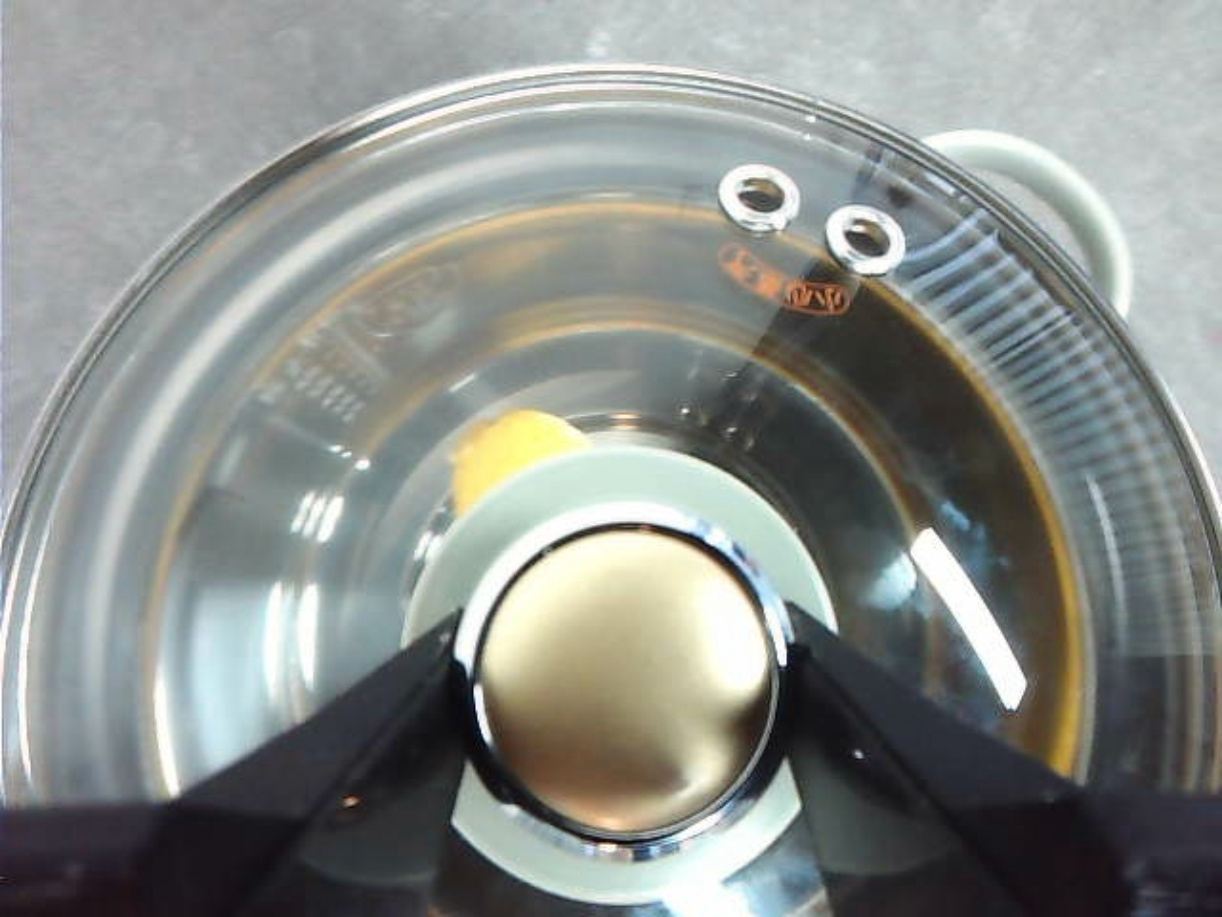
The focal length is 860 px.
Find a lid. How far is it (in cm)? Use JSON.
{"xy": [795, 339], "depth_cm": 19.0}
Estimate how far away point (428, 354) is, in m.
0.188
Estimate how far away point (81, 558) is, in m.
0.150
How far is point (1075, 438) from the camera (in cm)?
17.2
